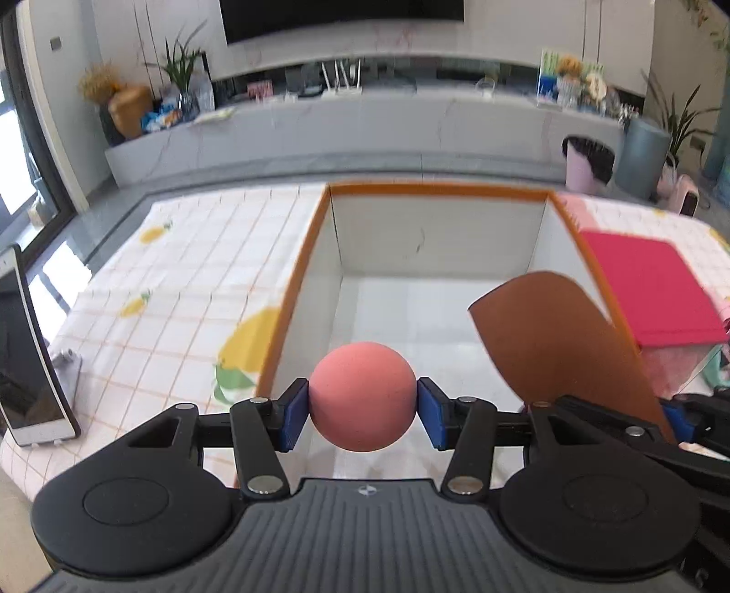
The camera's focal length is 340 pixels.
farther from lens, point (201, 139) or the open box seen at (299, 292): Point (201, 139).
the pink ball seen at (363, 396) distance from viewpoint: 0.13 m.
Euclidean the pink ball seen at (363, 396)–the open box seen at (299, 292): 0.11 m.
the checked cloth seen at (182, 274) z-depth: 0.40 m.
